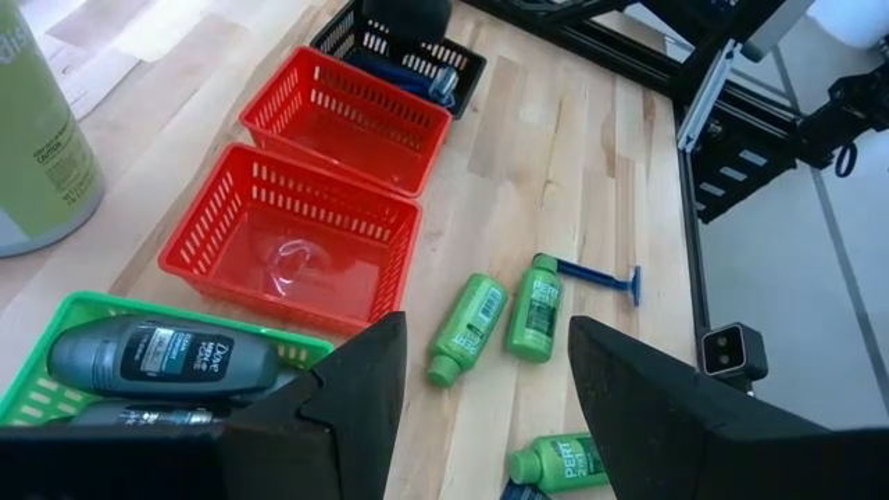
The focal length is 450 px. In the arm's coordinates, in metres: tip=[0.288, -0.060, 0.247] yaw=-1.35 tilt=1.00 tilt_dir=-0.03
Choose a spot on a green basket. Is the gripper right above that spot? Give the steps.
Green basket: pixel (38, 402)
Where the gripper would land: (334, 478)
Error right in the image ~ -0.164 m
Error up in the image ~ 0.023 m
Image right, in the arm's axes = (cos(yaw), sin(yaw)) = (cos(-1.35), sin(-1.35)) = (0.219, -0.976)
Image up, in the arm's axes = (-sin(yaw), cos(yaw)) = (0.976, 0.219)
Move = error right * image right + error up * image up = -0.164 * (0.219, -0.976) + 0.023 * (0.976, 0.219) = (-0.013, 0.165) m
New position = tip + move = (0.288, -0.060) + (-0.013, 0.165) = (0.275, 0.105) m
Distance to move = sqrt((-0.013)**2 + 0.165**2) = 0.166 m
Lined up (within 0.02 m)? 0.166 >= 0.02, so no
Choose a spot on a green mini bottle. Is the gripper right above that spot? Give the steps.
Green mini bottle: pixel (535, 310)
Where the gripper would land: (334, 478)
Error right in the image ~ 0.144 m
Error up in the image ~ 0.131 m
Image right, in the arm's axes = (cos(yaw), sin(yaw)) = (cos(-1.35), sin(-1.35)) = (0.219, -0.976)
Image up, in the arm's axes = (-sin(yaw), cos(yaw)) = (0.976, 0.219)
Move = error right * image right + error up * image up = 0.144 * (0.219, -0.976) + 0.131 * (0.976, 0.219) = (0.159, -0.112) m
New position = tip + move = (0.288, -0.060) + (0.159, -0.112) = (0.447, -0.172) m
Distance to move = sqrt(0.159**2 + (-0.112)**2) = 0.194 m
Lined up (within 0.02 m)? 0.194 >= 0.02, so no
